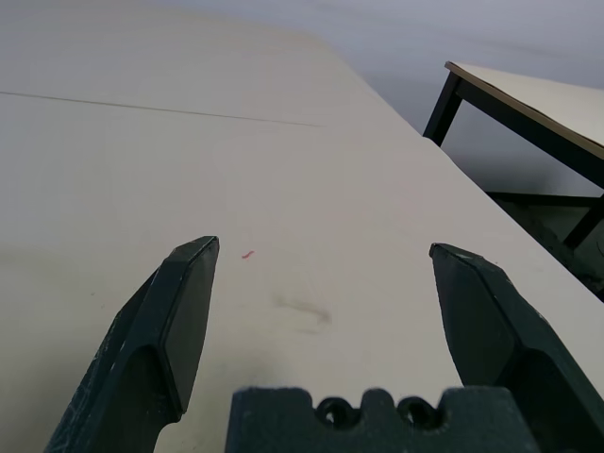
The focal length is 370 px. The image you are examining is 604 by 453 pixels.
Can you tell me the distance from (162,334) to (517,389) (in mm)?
79

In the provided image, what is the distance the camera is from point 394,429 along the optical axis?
0.199ft

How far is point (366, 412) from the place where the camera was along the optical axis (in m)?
0.063

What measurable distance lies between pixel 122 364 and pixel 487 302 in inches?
3.25

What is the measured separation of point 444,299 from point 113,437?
9.4cm

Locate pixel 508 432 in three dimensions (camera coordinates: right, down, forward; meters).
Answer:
(0.035, 0.034, 0.061)

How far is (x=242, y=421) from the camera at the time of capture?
60 millimetres

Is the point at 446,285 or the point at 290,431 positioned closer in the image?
the point at 290,431

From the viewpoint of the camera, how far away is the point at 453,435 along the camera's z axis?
0.060 meters

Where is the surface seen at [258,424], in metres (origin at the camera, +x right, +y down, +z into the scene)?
(-0.006, 0.032, 0.060)

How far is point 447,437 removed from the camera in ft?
0.197

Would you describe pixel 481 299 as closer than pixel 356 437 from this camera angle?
No

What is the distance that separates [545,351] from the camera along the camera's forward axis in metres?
0.075

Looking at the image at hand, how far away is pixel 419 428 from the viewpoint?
6.2 centimetres

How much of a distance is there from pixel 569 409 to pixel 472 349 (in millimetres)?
28

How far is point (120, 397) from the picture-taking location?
0.067 meters

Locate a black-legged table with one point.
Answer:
(528, 100)
